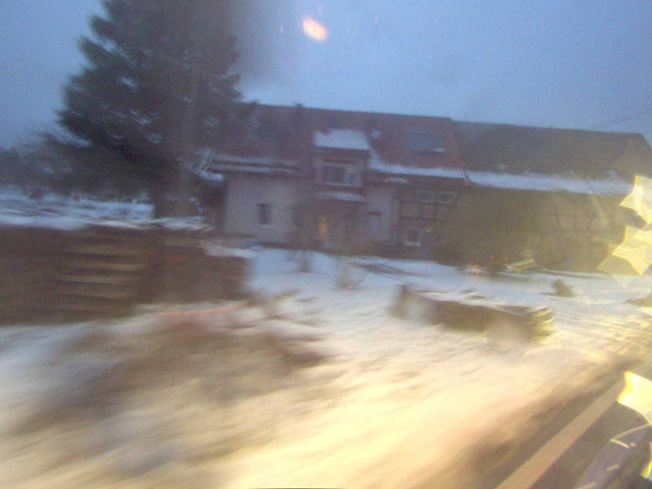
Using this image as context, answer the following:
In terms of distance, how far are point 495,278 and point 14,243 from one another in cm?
1286

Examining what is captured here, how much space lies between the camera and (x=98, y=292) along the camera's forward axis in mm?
6930

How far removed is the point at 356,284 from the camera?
10.5m

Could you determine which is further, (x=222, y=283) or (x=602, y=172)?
(x=602, y=172)

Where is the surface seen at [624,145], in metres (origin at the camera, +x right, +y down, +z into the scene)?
(19.19, -6.18, 27.41)

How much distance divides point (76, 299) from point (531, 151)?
26.9m

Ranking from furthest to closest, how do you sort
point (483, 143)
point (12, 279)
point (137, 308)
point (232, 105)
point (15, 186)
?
point (483, 143) > point (15, 186) > point (137, 308) > point (12, 279) > point (232, 105)

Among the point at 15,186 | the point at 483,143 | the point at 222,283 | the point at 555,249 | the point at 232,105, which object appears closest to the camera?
the point at 232,105

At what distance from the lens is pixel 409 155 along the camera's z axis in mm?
24806

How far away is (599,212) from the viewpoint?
2417 centimetres

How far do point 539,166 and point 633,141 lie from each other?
7.77 m

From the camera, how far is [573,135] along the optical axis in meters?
27.7

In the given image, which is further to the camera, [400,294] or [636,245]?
[636,245]

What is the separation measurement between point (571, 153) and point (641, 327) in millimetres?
22405

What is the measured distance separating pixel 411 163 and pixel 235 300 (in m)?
18.4

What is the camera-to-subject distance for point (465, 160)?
2511 centimetres

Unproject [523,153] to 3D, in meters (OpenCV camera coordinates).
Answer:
(12.24, -5.46, 26.10)

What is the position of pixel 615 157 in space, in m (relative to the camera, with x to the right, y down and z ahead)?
(18.02, -5.22, 26.49)

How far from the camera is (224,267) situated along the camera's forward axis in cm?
860

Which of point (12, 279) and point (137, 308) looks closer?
point (12, 279)

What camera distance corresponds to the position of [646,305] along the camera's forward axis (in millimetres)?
9479

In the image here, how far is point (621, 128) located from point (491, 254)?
2120 centimetres

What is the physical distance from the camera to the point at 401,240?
927 inches
